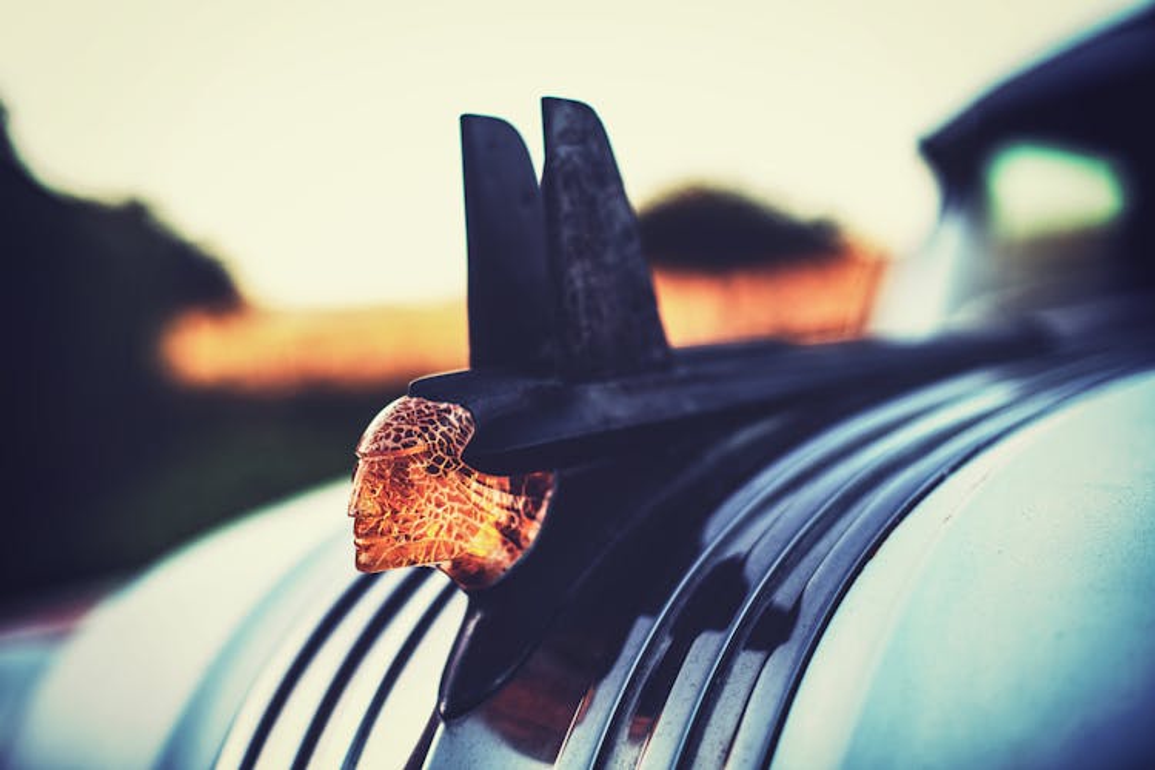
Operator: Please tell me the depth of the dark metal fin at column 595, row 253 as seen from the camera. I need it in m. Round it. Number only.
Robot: 0.29
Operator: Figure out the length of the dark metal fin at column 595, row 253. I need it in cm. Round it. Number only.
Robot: 10
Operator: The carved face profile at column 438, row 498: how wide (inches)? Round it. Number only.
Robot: 2
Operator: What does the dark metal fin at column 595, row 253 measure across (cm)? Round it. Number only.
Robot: 3
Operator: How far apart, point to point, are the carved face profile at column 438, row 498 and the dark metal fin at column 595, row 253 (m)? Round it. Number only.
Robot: 0.11
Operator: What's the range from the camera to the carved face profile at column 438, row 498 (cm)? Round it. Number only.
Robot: 23
